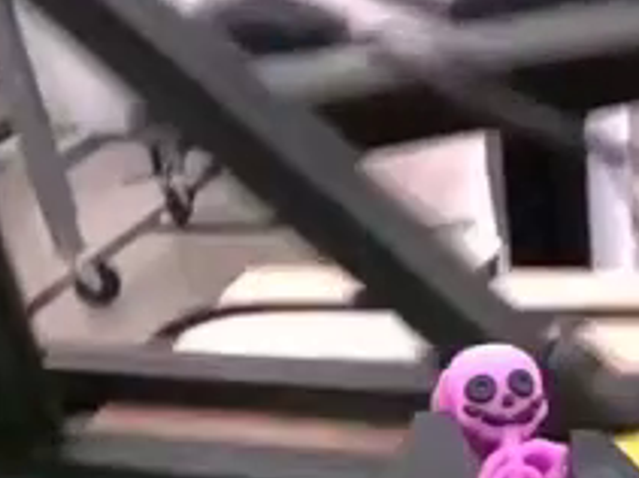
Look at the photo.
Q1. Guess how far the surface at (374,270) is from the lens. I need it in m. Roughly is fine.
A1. 0.25 metres

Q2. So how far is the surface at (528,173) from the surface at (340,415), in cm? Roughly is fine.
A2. 102 centimetres

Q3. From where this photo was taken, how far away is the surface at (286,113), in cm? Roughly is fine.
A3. 26 centimetres

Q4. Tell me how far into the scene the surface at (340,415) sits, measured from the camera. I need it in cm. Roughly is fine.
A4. 34 centimetres

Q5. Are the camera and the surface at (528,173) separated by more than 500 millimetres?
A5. yes

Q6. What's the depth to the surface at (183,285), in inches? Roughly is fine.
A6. 90 inches

